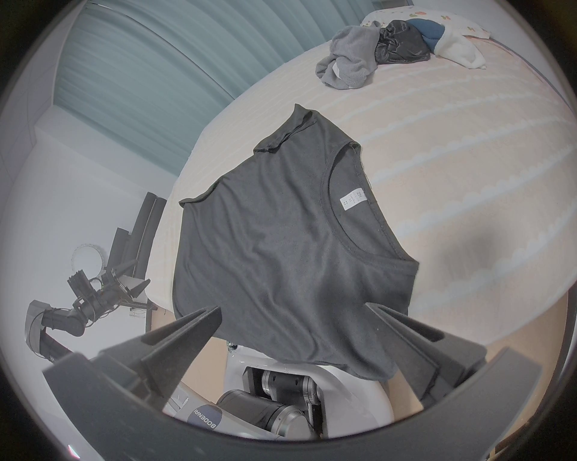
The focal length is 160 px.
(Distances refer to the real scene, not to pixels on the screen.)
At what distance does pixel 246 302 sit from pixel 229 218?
0.595ft

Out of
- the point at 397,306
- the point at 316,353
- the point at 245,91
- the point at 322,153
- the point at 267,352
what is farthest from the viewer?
the point at 245,91

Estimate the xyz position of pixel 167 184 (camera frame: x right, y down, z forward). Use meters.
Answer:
(-1.904, -0.734, 2.020)

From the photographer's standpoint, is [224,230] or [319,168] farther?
[224,230]

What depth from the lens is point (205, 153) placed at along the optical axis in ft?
2.274

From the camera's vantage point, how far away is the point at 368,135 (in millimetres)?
200

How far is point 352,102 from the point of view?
0.790ft

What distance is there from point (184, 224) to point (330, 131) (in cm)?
48.8

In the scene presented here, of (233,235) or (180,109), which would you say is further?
(180,109)

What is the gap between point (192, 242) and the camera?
0.390 meters

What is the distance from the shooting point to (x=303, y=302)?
17.1 centimetres

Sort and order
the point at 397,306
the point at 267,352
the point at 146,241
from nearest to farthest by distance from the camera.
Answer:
the point at 397,306 < the point at 267,352 < the point at 146,241

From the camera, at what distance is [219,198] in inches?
14.93

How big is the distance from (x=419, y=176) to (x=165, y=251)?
772 mm

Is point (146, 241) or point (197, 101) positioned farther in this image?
point (146, 241)

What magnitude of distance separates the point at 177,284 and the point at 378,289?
467mm

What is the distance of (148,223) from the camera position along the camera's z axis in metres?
1.711

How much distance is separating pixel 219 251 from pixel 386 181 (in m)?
0.311

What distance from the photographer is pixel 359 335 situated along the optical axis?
130 mm

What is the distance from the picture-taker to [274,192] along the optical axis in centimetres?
26.8

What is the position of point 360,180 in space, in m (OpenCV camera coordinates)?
(0.095, -0.066, 0.187)

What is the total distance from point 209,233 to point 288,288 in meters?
0.258

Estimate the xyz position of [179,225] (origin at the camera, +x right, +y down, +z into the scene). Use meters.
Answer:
(-0.412, -0.021, 0.515)
